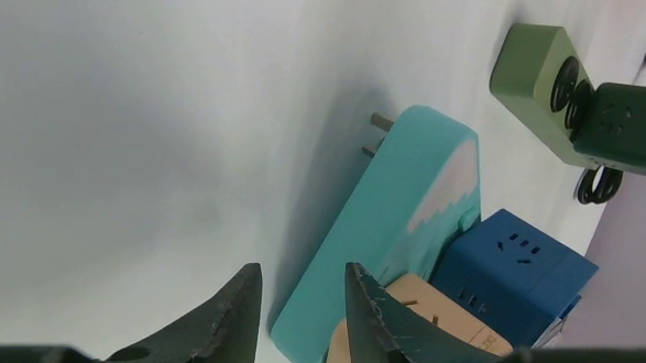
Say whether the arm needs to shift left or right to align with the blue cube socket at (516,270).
right
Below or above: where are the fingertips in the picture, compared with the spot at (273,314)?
above
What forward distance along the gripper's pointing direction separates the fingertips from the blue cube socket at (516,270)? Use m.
0.03 m
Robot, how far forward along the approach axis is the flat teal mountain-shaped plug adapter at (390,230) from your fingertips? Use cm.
3 cm
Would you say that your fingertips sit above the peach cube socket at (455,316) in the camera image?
yes
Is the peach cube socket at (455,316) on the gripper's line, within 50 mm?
no
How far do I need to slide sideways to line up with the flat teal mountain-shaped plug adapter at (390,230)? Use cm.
4 cm right
